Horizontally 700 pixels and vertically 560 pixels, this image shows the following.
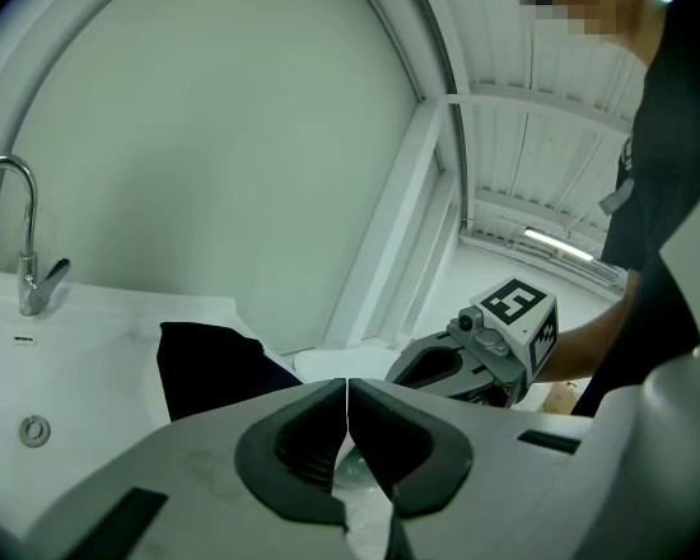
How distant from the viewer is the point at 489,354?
0.157 m

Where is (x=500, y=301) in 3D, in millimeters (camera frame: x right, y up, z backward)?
(160, -21, -175)

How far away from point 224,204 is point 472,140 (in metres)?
2.216

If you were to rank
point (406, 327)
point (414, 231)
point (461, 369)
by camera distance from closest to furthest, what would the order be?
point (461, 369)
point (414, 231)
point (406, 327)

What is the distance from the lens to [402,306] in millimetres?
2044

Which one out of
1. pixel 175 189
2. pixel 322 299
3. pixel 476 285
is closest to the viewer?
pixel 175 189

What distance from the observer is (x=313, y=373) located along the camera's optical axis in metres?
0.683

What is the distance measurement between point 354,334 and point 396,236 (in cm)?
71.1

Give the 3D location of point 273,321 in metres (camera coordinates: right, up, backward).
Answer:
(-0.371, -0.200, -0.874)

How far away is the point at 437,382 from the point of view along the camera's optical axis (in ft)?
0.495

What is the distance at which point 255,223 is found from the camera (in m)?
0.644

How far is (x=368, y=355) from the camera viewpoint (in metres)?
1.274

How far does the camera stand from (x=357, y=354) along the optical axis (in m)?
1.188

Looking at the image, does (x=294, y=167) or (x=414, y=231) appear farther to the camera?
(x=414, y=231)

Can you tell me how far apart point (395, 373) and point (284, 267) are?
2.446 ft

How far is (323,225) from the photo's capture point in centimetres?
93.5

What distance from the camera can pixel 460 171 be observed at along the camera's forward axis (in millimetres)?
2029

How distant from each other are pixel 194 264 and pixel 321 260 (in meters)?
0.613

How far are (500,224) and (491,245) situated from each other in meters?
0.460

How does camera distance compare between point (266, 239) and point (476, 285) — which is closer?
point (266, 239)

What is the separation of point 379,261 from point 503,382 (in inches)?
42.93

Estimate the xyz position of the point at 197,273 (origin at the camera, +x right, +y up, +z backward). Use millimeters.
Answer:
(-492, 25, -523)
